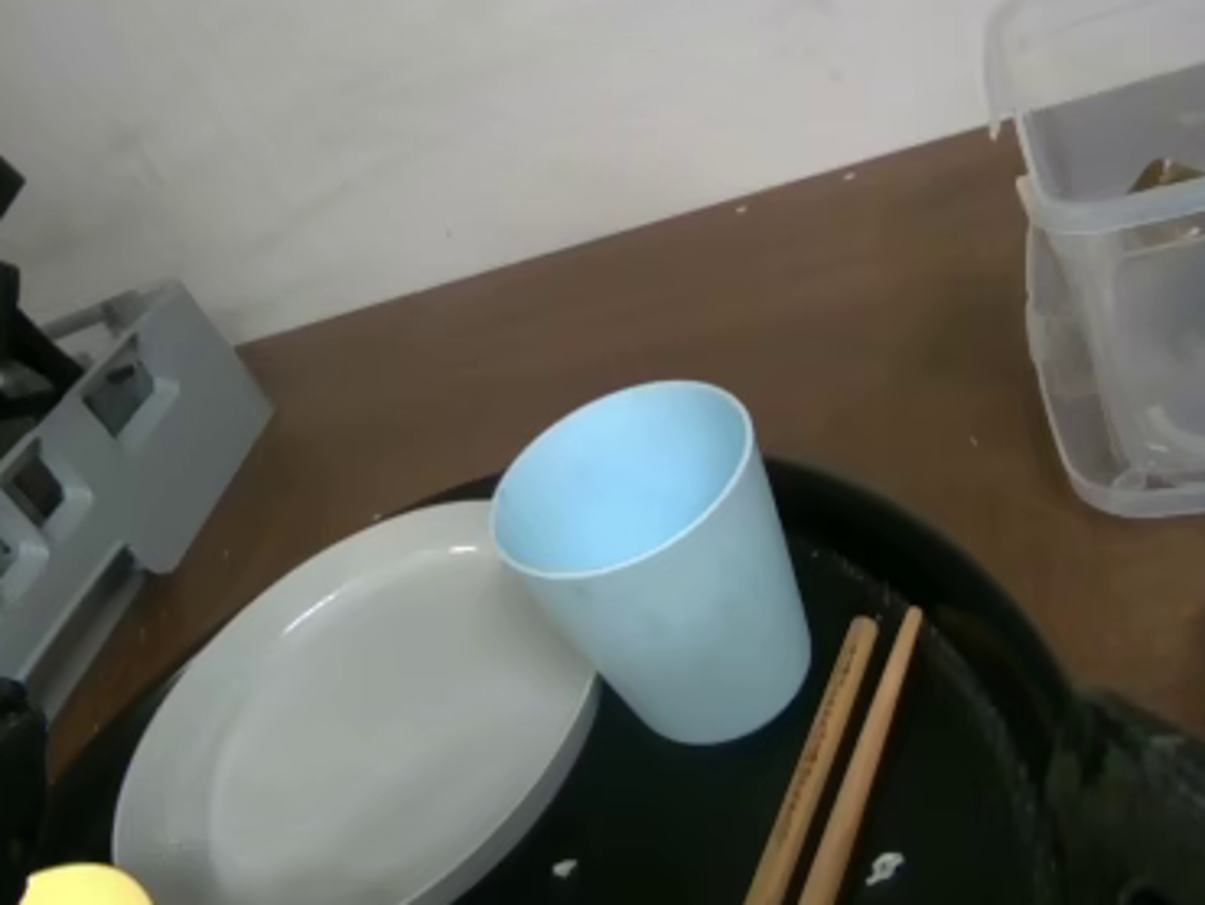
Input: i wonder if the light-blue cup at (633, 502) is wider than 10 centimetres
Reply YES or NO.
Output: NO
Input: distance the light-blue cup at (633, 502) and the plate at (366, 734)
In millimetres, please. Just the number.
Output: 135
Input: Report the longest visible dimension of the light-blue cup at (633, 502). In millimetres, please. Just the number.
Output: 102
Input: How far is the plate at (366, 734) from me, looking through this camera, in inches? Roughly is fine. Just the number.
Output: 15
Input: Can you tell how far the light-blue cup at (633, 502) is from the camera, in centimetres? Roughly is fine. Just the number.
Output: 33
